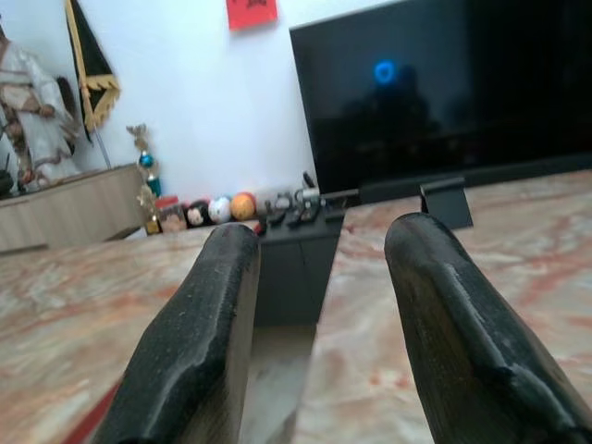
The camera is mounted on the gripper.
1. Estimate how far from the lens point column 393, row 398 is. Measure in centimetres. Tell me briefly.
Estimated at 30.0 cm.
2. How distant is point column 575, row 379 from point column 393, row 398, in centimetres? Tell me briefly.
13.5 cm or so.
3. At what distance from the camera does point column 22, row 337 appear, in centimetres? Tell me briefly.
56.6 cm from the camera.
